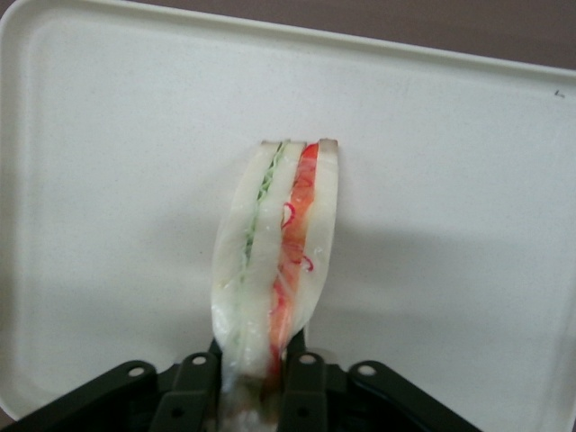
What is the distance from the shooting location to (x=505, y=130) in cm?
21.0

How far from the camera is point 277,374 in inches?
4.71

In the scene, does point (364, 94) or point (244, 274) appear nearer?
point (244, 274)

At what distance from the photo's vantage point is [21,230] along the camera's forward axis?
0.217 metres

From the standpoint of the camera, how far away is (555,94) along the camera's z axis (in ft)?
0.680

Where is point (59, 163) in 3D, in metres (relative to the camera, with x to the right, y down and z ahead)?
(-0.141, -0.035, 0.211)

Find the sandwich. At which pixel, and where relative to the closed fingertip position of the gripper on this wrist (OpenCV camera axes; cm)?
(274, 252), offset (0.6, -4.0, -2.2)

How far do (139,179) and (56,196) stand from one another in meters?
0.054

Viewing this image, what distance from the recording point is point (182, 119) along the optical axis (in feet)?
0.683

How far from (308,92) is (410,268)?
127 mm

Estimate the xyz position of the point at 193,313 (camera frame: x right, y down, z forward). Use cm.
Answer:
(-6.3, 6.0, 22.6)

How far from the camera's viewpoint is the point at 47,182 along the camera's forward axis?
0.213 m

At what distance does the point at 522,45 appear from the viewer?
0.669 ft

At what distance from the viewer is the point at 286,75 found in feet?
0.673

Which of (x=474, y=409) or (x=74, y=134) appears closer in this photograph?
(x=74, y=134)

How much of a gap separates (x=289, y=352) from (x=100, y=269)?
0.512 feet

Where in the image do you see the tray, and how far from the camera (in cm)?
(450, 180), 21.4 cm

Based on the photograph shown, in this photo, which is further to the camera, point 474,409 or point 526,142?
point 474,409

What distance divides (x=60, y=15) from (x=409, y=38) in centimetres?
20.1
